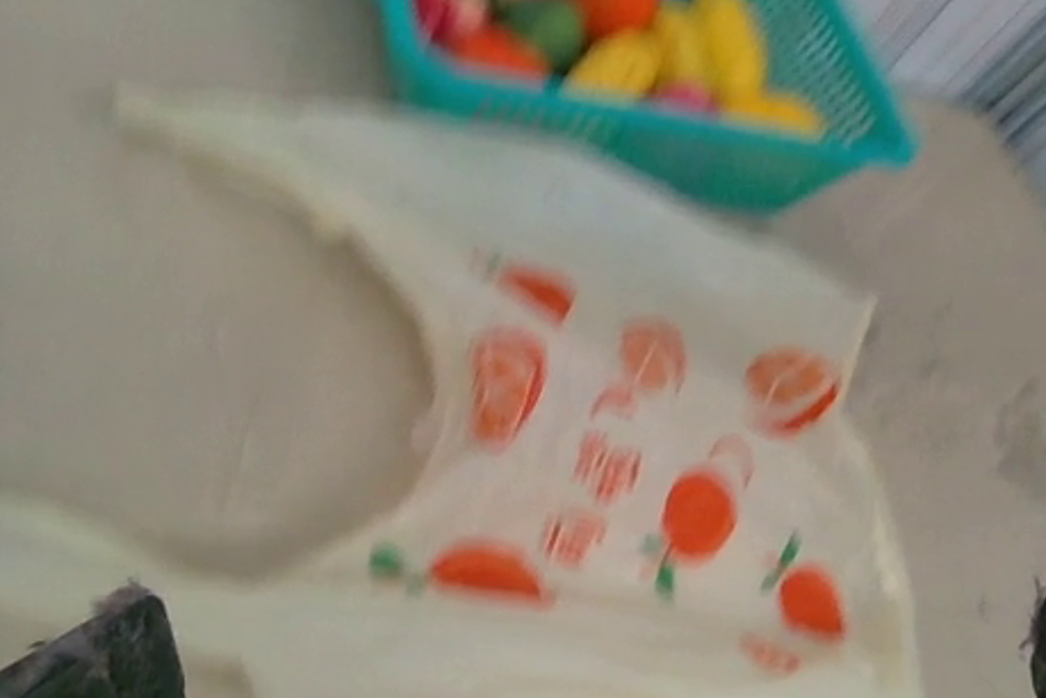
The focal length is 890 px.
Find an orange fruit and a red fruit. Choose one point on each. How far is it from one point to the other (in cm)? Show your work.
Orange fruit: pixel (504, 354), depth ≈ 39.5 cm
Red fruit: pixel (450, 1), depth ≈ 53.1 cm
Offset across the image ≈ 21.2 cm
Depth offset = 53.1 - 39.5 = 13.6 cm
Distance = sqrt(offset across the image^2 + depth offset^2) = sqrt(21.2^2 + 13.6^2) = 25.2 cm
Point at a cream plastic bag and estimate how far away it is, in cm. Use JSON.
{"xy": [636, 557], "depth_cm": 41.3}
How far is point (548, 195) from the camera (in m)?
0.436
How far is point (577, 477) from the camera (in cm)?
39.9
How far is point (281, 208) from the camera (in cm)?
46.2
